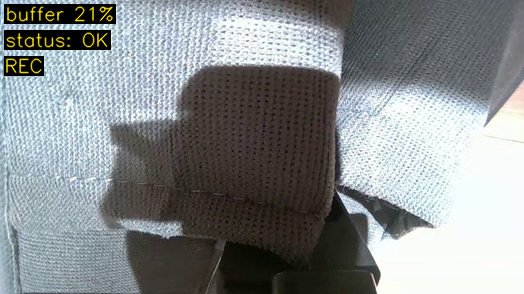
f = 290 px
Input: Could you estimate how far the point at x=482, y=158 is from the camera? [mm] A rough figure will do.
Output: Roughly 419 millimeters.
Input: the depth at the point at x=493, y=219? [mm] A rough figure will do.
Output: Roughly 427 millimeters.
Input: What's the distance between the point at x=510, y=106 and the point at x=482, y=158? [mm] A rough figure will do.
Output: Roughly 81 millimeters.
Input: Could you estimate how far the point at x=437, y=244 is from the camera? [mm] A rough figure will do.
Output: Roughly 438 millimeters.
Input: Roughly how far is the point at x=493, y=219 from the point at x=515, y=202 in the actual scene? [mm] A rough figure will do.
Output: Roughly 39 millimeters.
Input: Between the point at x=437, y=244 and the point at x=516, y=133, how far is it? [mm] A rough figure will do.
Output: Roughly 196 millimeters.
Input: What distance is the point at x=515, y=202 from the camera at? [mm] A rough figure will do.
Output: Roughly 422 millimeters.
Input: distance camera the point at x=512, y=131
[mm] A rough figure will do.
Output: Roughly 411 millimeters.
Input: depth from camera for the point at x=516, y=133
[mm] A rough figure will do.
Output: Roughly 411 millimeters.
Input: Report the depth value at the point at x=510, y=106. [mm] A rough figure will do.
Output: Roughly 408 millimeters.
